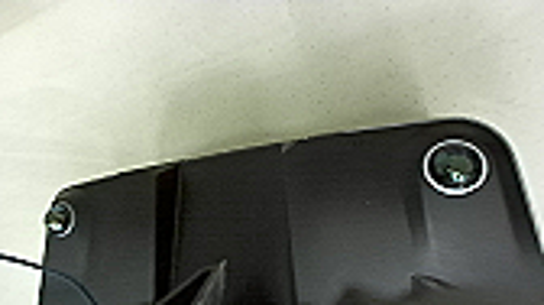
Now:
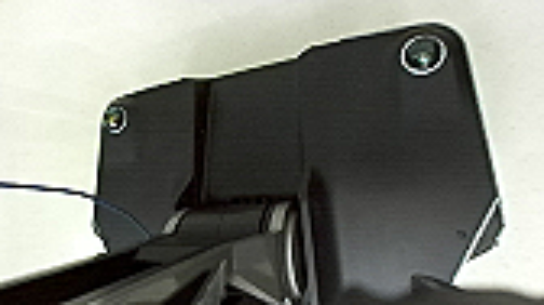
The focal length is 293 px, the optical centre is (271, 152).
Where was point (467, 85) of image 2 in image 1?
[523, 210]
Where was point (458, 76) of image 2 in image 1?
[507, 200]
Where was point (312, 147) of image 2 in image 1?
[306, 288]
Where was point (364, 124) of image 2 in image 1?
[376, 259]
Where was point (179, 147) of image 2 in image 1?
[137, 261]
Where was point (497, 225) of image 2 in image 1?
out of view
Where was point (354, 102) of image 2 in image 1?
[361, 225]
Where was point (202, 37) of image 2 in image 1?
[180, 87]
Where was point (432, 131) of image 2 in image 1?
[474, 276]
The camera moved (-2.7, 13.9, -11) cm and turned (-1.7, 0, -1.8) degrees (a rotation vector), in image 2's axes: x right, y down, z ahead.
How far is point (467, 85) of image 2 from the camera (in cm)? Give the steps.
Match in image 1: (523, 210)
Lens distortion: small
Without the rotation = (523, 210) rotated by (1.7, 0, 1.8) degrees = (520, 209)
Parallax in y = 209 − 85 = 124 px
Pixels from centre = 209 − 152 = 57 px
Depth = (focal length × move down − pixels from centre × move ahead) / parallax = (293 × 13.9 − 57 × (-11)) / 124 = (4072.7 − (-627)) / 124 = 4699.7 / 124 = 37.9 cm
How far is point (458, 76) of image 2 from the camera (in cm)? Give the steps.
Match in image 1: (507, 200)
Lens distortion: small
Without the rotation = (507, 200) rotated by (1.7, 0, 1.8) degrees = (504, 198)
Parallax in y = 198 − 76 = 122 px
Pixels from centre = 198 − 152 = 46 px
Depth = (focal length × move down − pixels from centre × move ahead) / parallax = (293 × 13.9 − 46 × (-11)) / 122 = (4072.7 − (-506)) / 122 = 4578.7 / 122 = 37.5 cm
